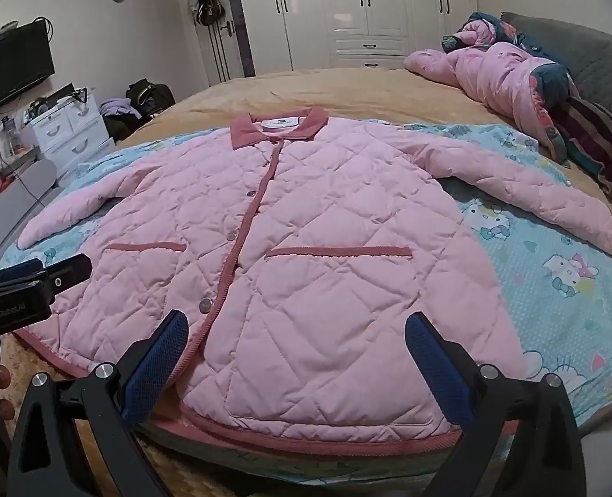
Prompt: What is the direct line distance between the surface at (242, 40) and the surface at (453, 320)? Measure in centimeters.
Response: About 306.6 centimeters, straight-line.

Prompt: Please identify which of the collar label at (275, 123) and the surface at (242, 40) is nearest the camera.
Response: The collar label at (275, 123).

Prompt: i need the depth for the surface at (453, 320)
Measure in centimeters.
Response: Its depth is about 18.0 centimeters.

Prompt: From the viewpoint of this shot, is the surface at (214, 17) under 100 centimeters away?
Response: no

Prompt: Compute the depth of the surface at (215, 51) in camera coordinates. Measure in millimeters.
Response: Around 2474 millimeters.

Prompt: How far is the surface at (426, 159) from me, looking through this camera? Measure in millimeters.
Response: 374 millimeters.

